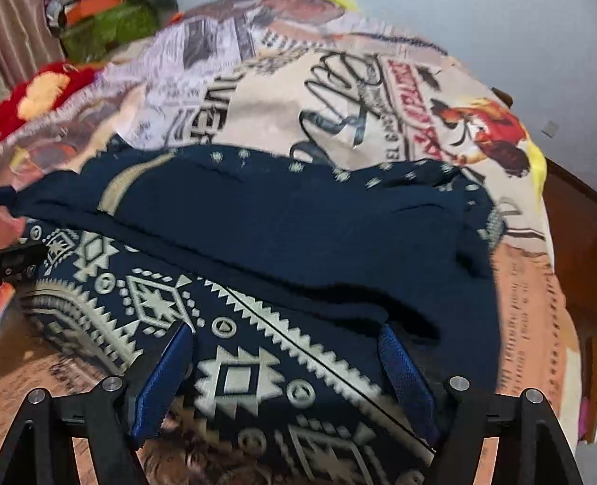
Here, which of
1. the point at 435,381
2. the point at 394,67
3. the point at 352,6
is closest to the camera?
the point at 435,381

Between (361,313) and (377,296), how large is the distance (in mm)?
10

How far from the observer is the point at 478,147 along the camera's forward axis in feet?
0.96

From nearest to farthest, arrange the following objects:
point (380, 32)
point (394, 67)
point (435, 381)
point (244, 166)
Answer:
point (435, 381) < point (244, 166) < point (394, 67) < point (380, 32)

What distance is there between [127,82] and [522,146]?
651 mm

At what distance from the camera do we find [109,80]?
405 mm

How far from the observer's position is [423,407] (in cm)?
7.0

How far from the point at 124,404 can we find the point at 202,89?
344 millimetres

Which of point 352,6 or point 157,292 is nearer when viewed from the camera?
point 157,292

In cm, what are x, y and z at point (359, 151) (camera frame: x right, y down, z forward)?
(5.8, -8.6, 26.2)

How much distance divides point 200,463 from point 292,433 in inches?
2.35

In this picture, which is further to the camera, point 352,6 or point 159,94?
point 352,6

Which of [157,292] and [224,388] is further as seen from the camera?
[157,292]

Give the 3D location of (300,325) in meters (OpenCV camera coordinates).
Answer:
(0.001, 0.038, 0.130)

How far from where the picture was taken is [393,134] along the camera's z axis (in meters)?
0.26

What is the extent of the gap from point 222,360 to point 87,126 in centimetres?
42.7

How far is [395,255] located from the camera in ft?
0.42

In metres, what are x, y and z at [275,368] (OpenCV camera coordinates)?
(-0.009, 0.054, 0.118)

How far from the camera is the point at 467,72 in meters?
0.40

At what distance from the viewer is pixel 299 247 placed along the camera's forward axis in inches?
5.48

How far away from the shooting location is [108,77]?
410mm

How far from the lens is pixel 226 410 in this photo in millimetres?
106

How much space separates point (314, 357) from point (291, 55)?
1.287 feet
